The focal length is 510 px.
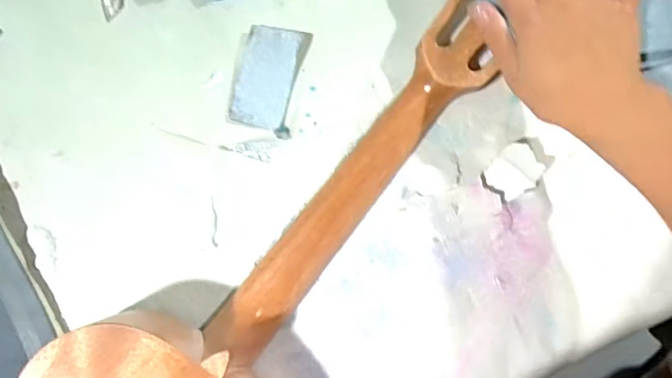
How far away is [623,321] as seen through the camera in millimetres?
377

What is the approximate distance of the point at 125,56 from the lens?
397mm

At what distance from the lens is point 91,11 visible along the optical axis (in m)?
0.397

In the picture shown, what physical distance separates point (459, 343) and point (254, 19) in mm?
291

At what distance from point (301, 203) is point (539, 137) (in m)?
0.190

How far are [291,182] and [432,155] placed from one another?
11.1cm

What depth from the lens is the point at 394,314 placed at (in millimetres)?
381

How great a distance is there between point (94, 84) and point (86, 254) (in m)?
0.131

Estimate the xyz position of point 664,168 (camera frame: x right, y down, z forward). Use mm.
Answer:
(185, -11, 287)

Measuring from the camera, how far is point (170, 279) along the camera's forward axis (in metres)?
0.387

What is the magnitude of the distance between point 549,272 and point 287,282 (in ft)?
0.644

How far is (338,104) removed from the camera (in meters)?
0.392

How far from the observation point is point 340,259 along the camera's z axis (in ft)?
1.262

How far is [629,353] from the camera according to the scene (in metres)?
1.102

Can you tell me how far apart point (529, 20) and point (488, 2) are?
3.1cm

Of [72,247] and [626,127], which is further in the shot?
[72,247]

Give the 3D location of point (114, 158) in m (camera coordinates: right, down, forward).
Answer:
(-0.170, -0.023, 0.389)

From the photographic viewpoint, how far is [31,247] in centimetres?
37.9

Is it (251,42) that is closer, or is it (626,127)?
(626,127)

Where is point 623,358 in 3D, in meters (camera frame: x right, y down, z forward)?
(0.625, 0.369, 1.106)

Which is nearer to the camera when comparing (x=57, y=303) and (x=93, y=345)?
(x=93, y=345)
